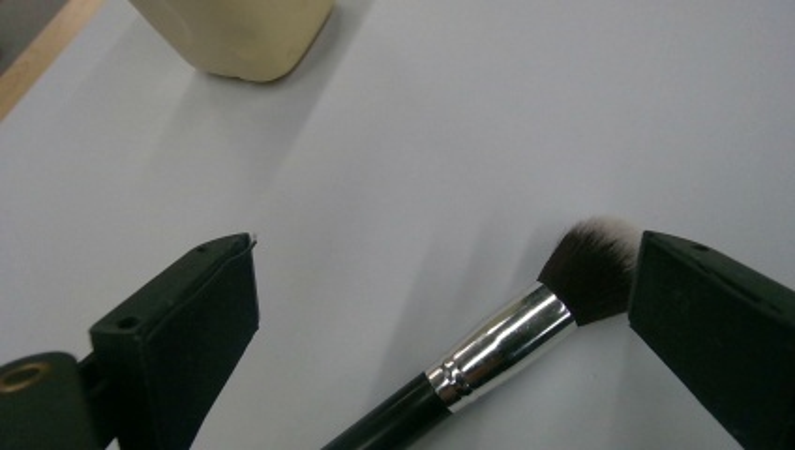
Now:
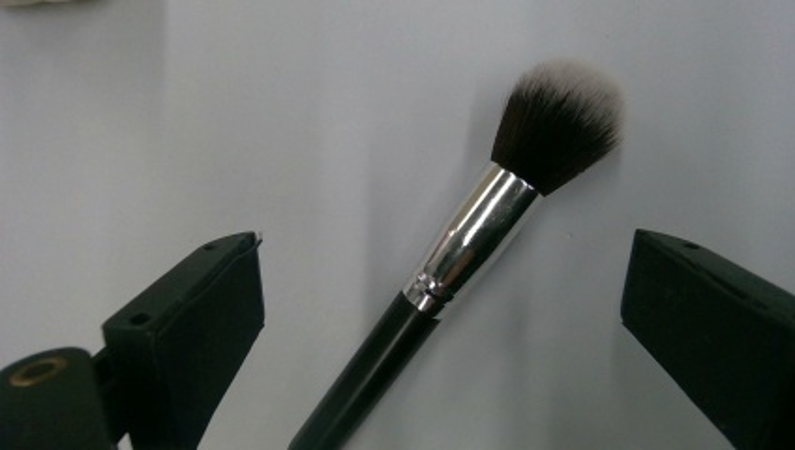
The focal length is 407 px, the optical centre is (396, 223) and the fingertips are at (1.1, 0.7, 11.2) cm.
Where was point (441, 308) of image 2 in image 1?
[457, 400]
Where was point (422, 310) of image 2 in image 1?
[439, 394]
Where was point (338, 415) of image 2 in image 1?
out of view
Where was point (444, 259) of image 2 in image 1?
[473, 352]
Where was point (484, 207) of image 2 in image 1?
[522, 315]
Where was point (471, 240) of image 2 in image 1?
[503, 340]
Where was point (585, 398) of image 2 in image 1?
out of view
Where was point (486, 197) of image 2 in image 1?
[525, 308]
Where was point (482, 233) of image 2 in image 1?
[515, 337]
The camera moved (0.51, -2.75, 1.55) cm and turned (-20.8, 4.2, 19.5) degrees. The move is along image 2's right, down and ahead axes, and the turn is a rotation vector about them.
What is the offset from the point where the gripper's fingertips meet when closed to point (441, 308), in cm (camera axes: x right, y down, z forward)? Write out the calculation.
Match in image 1: (457, 400)
Lens distortion: small
Without the rotation = (457, 400) rotated by (20.8, -4.2, -19.5) degrees = (451, 221)
Parallax in y = 221 - 308 = -87 px
Pixels from centre = 221 - 223 = -2 px
Depth = (focal length × move down - pixels from centre × move ahead) / parallax = (407 × (-2.75) - (-2) × 1.55) / (-87) = (-1119.25 - (-3.1)) / (-87) = -1116.15 / (-87) = 12.8 cm
Right of the camera = (x - centre x) × depth / focal length = (441 - 396) × 12.8 / 407 = 1.4 cm
Down from the camera = (y - centre y) × depth / focal length = (308 - 223) × 12.8 / 407 = 2.7 cm
Offset = (right, down, depth) - fingertips = (1.4, 2.7, 12.8) - (1.1, 0.7, 11.2) = (0.3, 2.0, 1.6) cm
Would closing now pinch that exact spot? no
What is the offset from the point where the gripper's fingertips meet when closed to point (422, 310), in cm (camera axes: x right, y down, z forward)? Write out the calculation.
Match in image 1: (439, 394)
Lens distortion: small
Without the rotation = (439, 394) rotated by (20.8, -4.2, -19.5) degrees = (434, 222)
Parallax in y = 222 - 310 = -88 px
Pixels from centre = 222 - 223 = -1 px
Depth = (focal length × move down - pixels from centre × move ahead) / parallax = (407 × (-2.75) - (-1) × 1.55) / (-88) = (-1119.25 - (-1.55)) / (-88) = -1117.7 / (-88) = 12.7 cm
Right of the camera = (x - centre x) × depth / focal length = (422 - 396) × 12.7 / 407 = 0.8 cm
Down from the camera = (y - centre y) × depth / focal length = (310 - 223) × 12.7 / 407 = 2.7 cm
Offset = (right, down, depth) - fingertips = (0.8, 2.7, 12.7) - (1.1, 0.7, 11.2) = (-0.3, 2.0, 1.5) cm
Would closing now pinch that exact spot? no
